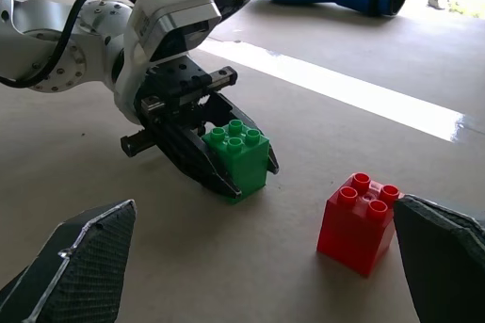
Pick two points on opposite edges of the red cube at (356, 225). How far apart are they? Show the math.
Physical span: about 5.0 cm
Opposite edges: (341, 263), (375, 182)
Span in pixels = sqrt((375 - 341)^2 + (263 - 182)^2) = 88 px
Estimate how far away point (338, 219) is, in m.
0.20
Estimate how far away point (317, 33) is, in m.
0.55
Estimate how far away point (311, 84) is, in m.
0.40
